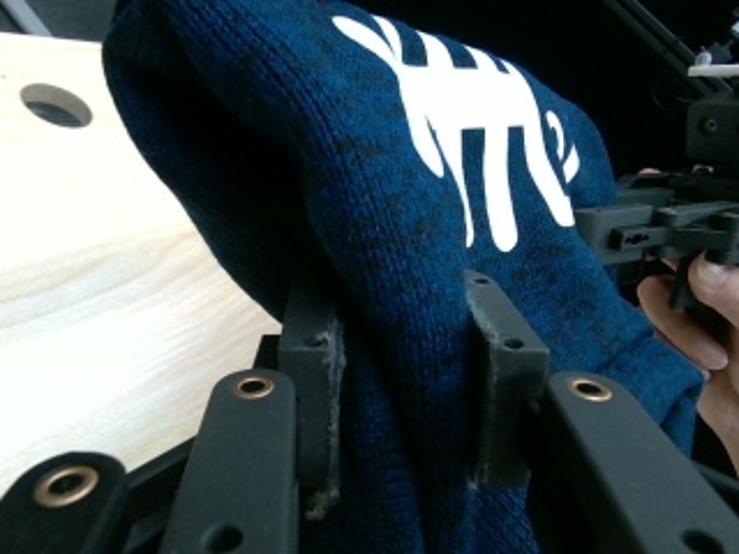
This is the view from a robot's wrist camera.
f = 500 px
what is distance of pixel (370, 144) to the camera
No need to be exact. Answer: approximately 8 cm
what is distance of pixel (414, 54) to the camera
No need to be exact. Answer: approximately 12 cm
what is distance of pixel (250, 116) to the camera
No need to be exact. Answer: approximately 8 cm
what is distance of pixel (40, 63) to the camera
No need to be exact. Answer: approximately 39 cm
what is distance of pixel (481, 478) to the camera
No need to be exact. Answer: approximately 8 cm
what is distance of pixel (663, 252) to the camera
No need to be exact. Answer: approximately 22 cm
